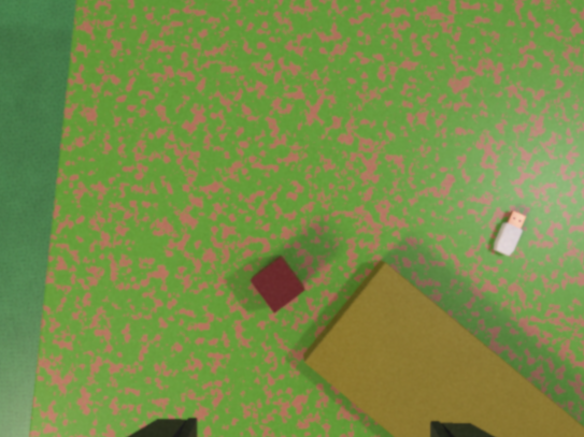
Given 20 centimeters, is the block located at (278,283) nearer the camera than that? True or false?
False
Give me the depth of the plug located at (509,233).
41.9 centimeters
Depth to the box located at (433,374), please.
40.2 centimeters
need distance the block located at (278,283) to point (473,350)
16.7 centimeters
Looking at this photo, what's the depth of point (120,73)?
42.7 centimeters
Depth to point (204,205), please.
42.6 centimeters
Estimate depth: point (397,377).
40.2 centimeters
